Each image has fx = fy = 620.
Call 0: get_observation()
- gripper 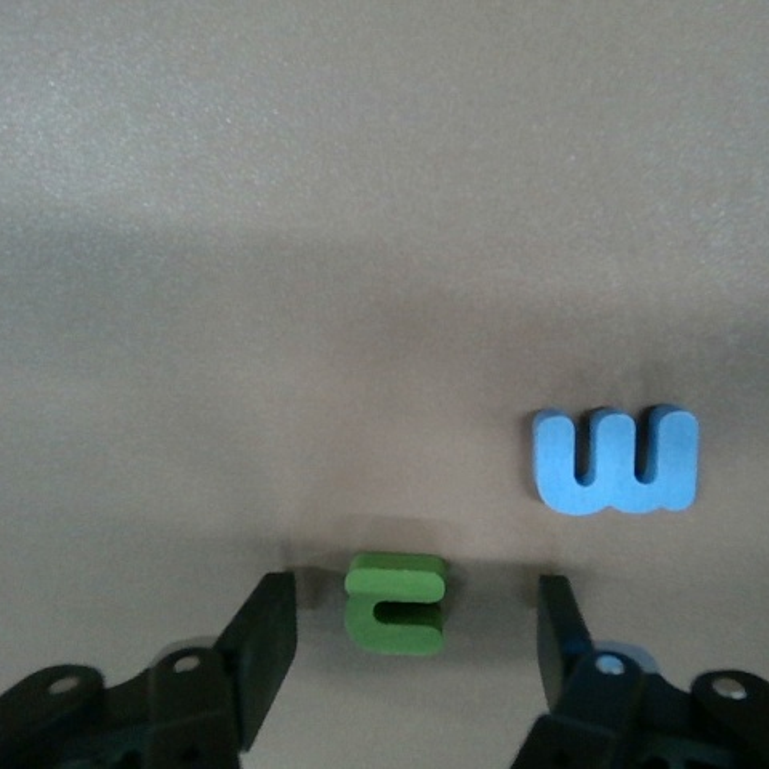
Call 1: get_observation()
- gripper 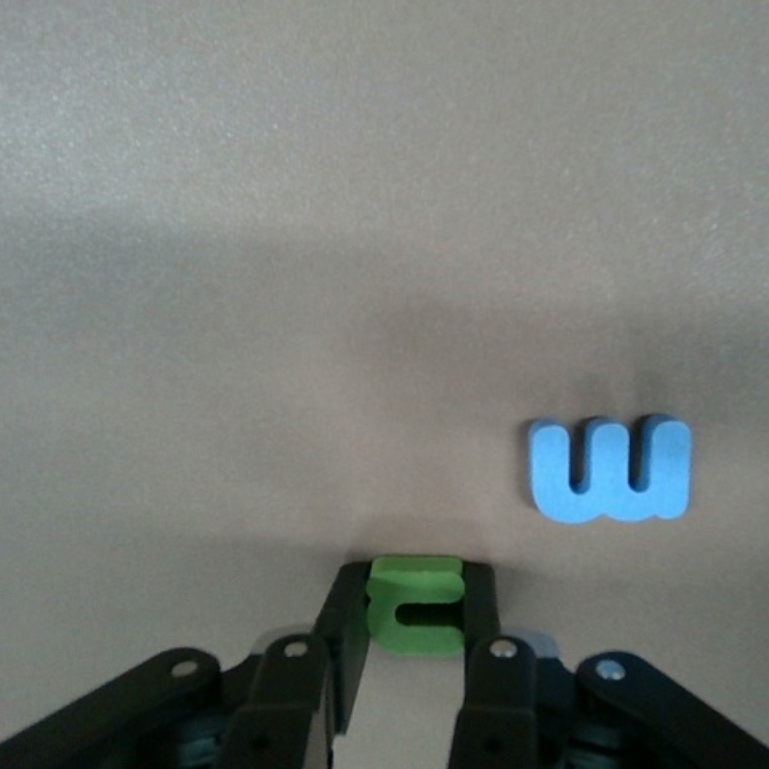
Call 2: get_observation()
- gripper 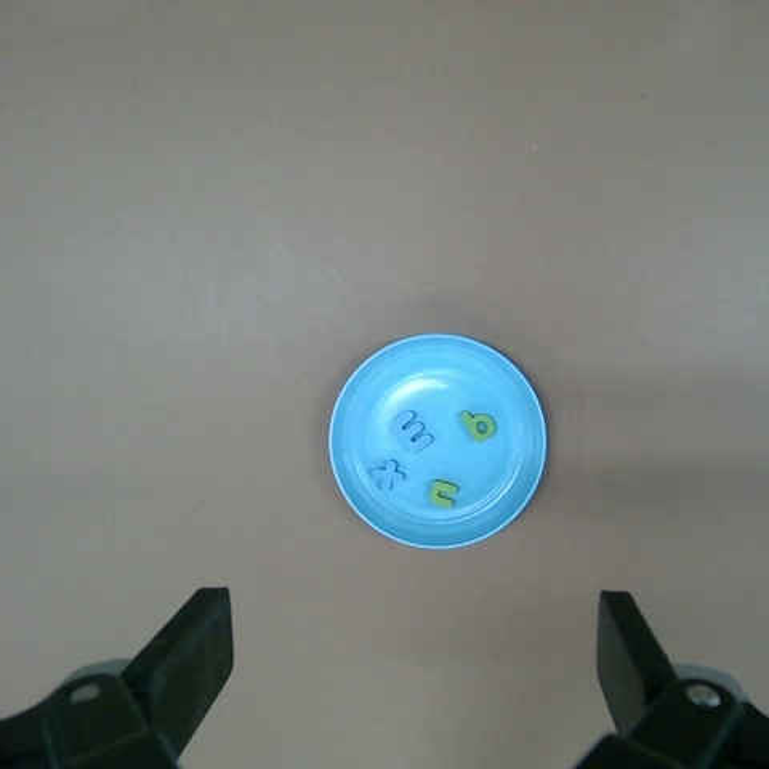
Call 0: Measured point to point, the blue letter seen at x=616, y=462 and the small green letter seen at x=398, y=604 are 6.5cm apart.
